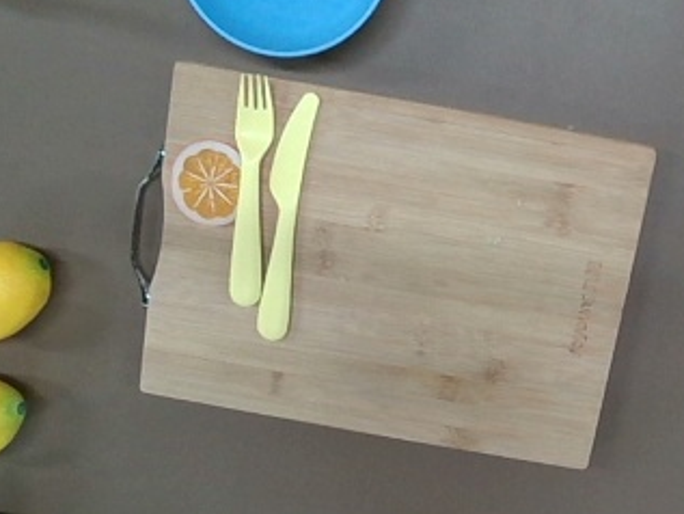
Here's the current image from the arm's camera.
Q1. Checking: how far is point x=117, y=115 from my camera right now? A rough figure will do. Tell me briefly.
A1. Roughly 0.61 metres.

Q2. From this vantage point, how far off is point x=268, y=420? A rough figure will do. Tell me briefly.
A2. About 0.64 metres from the camera.

Q3. Distance of point x=117, y=115 relative to point x=268, y=420? A rough figure will do. Tell me briefly.
A3. 0.24 metres or so.

Q4. What's the camera's distance to point x=333, y=281? A rough figure will do. Tell me briefly.
A4. Roughly 0.59 metres.

Q5. How far is point x=87, y=471 from me, looking through this camera? A rough figure will do. Tell me briefly.
A5. Depth: 0.67 metres.

Q6. How far does the camera sit from point x=67, y=85? A rough figure will do. Tell me briefly.
A6. 0.61 metres, roughly.

Q7. depth of point x=385, y=497
A rough figure will do. Answer in a sentence.
A7. The depth is 0.64 metres.

Q8. What distance is point x=272, y=361 from the camera at? A rough figure will do. Tell me briefly.
A8. Around 0.61 metres.

